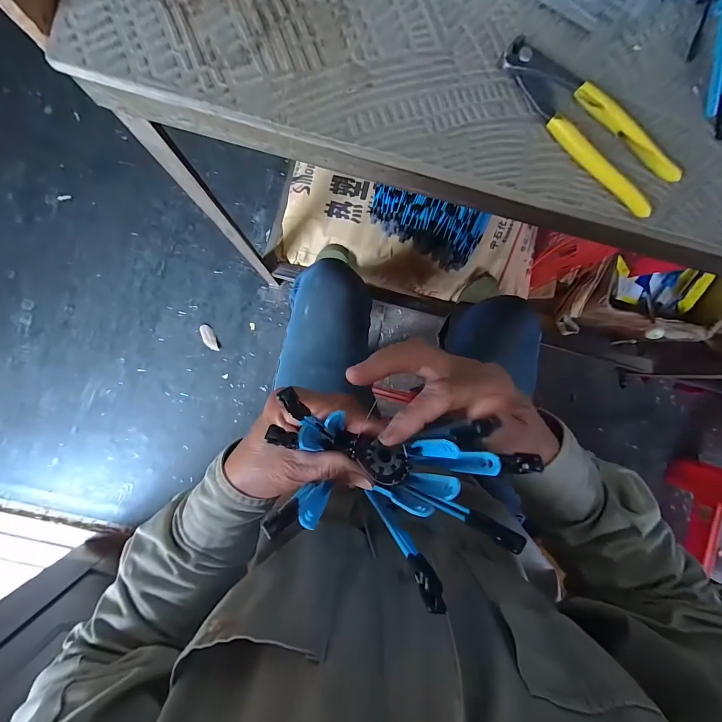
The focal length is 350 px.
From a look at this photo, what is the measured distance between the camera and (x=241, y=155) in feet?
3.220

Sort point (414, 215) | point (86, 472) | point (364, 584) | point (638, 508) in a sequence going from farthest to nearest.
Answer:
1. point (86, 472)
2. point (414, 215)
3. point (638, 508)
4. point (364, 584)

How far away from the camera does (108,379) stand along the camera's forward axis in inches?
38.09

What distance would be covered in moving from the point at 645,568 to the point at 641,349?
3.258 feet

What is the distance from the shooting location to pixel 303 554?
0.809ft

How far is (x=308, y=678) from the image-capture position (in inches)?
6.21

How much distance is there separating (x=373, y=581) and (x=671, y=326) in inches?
39.32

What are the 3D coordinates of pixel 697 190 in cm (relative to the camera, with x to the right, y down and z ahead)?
(27.4, -13.9, 28.8)

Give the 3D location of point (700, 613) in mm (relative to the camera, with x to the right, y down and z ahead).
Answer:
(237, 176, 246)

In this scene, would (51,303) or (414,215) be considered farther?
(51,303)

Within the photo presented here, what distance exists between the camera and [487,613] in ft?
0.646

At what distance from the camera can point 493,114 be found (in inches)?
11.07

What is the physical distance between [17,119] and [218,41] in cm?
114.0

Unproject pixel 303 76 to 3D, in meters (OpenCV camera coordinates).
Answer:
(-0.044, -0.217, 0.270)

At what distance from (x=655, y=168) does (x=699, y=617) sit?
33.0 cm

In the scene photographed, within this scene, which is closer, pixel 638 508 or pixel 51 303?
pixel 638 508

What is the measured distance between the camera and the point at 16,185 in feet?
3.119

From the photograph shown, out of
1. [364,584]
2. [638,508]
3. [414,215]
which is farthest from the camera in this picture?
[414,215]

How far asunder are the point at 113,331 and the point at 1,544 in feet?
2.497

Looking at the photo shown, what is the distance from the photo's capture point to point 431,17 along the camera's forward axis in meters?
0.276

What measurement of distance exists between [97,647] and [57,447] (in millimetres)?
960

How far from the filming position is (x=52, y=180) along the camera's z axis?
0.958m

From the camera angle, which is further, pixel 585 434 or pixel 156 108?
pixel 585 434
